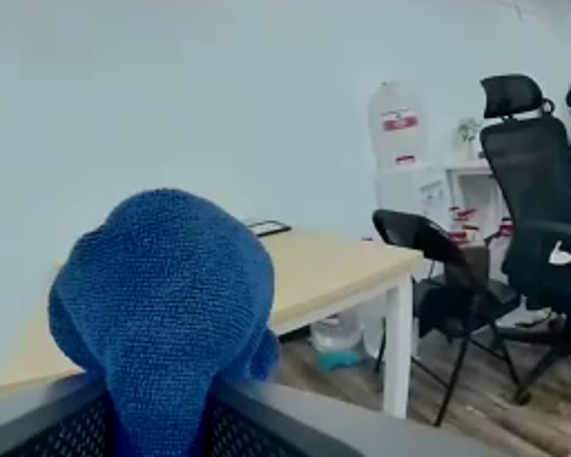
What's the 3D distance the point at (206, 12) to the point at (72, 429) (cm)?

189.2

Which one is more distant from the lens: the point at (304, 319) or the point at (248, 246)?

point at (304, 319)

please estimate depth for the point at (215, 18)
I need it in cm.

155.0

